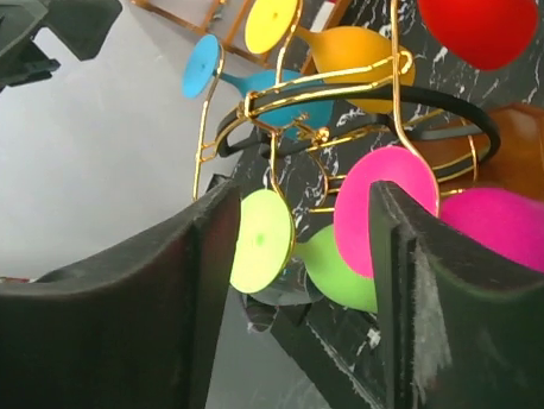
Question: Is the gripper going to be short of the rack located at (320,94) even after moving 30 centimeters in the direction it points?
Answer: No

